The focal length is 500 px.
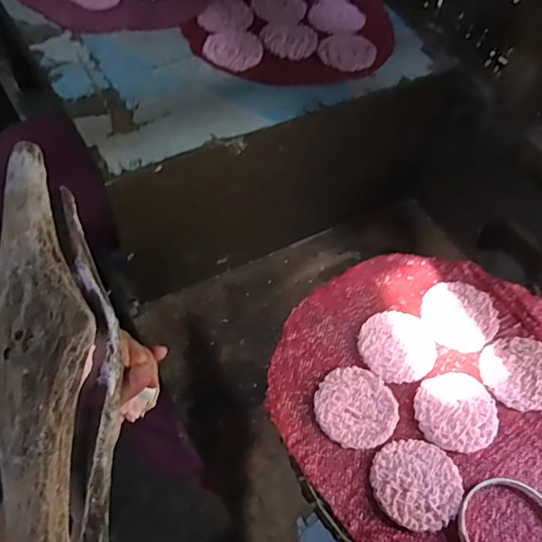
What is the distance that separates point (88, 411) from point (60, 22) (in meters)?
0.673

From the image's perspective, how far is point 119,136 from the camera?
634 millimetres

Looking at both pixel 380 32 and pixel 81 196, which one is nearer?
pixel 380 32

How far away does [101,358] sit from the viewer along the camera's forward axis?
11.25 inches

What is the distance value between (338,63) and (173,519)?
3.574 ft

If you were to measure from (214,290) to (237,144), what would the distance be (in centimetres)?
23.8

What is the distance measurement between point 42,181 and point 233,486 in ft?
1.411

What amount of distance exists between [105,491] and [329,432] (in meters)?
0.229

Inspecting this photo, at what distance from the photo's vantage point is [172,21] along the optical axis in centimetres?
79.6

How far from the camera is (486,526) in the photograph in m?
0.388

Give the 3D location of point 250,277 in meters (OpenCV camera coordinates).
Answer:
(-0.033, 0.017, 0.812)

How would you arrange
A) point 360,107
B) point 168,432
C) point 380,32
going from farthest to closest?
point 168,432 > point 380,32 > point 360,107

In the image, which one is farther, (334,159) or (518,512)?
(334,159)

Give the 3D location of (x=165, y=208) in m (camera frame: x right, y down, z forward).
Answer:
(-0.130, -0.070, 0.639)

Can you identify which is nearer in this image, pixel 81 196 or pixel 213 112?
pixel 213 112

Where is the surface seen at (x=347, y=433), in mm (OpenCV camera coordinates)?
(70, 149, 430)

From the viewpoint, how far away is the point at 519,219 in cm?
81.3

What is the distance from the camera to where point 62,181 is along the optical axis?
40.69 inches

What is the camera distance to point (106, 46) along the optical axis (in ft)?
2.458

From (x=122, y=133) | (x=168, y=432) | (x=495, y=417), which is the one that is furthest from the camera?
(x=168, y=432)

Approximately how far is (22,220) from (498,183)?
72.9 cm

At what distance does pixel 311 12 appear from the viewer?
0.823m

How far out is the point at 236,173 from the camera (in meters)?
0.671
